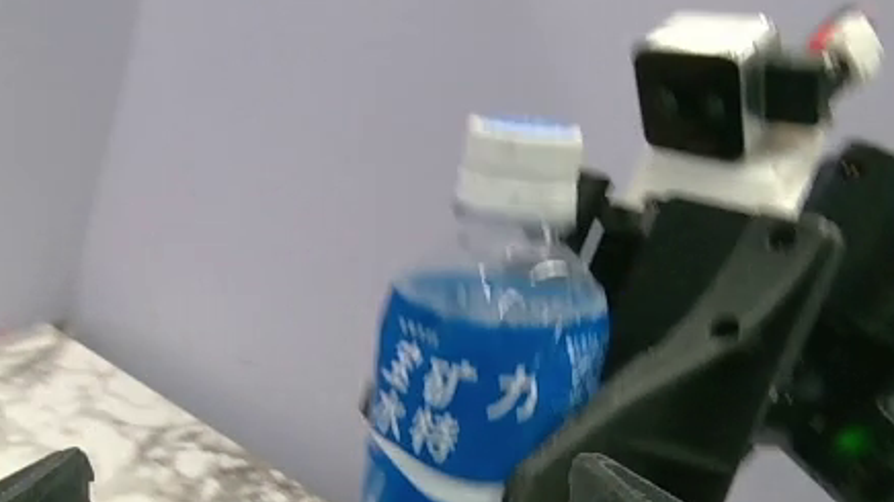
> Using the usual image convention with the origin at the top-left corner, which has a smaller row index: the white cap located at column 519, row 166 or the bottle located at column 493, row 335?
(A) the white cap (B) the bottle
A
> If you pan a magnifier upward starting at the photo's bottom edge, which of the bottle located at column 493, row 335 or the white cap located at column 519, row 166 does it pass over first?
(A) the white cap (B) the bottle
B
